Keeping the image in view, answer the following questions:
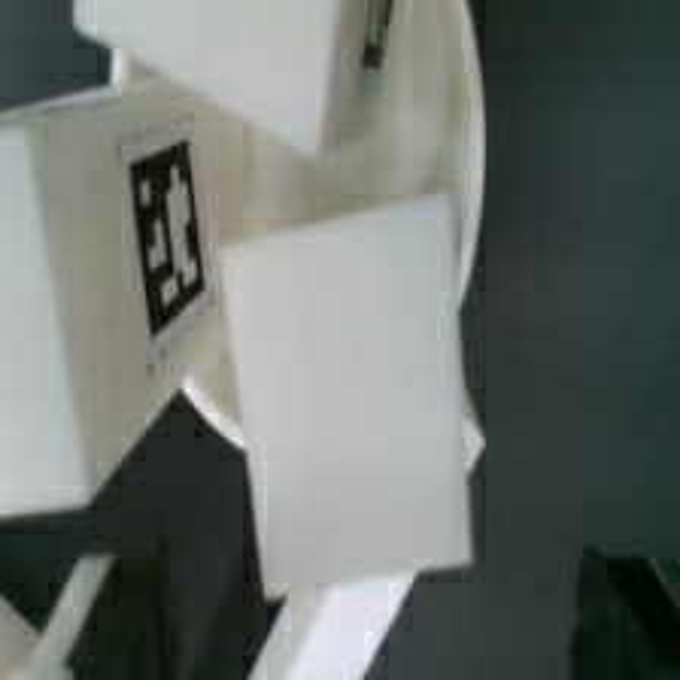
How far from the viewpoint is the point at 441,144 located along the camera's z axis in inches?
5.92

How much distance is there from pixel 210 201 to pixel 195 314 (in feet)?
0.061

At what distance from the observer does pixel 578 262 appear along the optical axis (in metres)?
0.169

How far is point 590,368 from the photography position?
0.176 meters

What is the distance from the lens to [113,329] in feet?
0.296

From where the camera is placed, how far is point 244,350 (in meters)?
0.074

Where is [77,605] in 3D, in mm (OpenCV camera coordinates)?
(-39, 22, 70)

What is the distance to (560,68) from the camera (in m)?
0.156

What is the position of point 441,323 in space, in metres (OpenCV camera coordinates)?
(0.015, -0.001, 0.073)

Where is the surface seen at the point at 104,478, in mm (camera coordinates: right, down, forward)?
(-43, 15, 86)

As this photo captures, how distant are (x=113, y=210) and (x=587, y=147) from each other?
0.475 ft

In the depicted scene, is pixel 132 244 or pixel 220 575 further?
pixel 220 575

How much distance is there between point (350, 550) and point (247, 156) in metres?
0.098

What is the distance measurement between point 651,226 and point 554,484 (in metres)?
0.062

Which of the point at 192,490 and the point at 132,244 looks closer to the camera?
the point at 132,244

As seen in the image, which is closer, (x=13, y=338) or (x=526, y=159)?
(x=13, y=338)

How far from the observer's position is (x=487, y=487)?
18.5 centimetres

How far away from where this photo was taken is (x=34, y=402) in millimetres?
80

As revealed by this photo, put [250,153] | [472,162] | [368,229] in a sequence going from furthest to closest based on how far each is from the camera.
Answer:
1. [250,153]
2. [472,162]
3. [368,229]

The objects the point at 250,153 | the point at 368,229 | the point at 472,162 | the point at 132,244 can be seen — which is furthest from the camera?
the point at 250,153

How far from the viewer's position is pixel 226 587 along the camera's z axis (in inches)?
7.61

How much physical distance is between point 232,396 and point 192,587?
0.227 feet
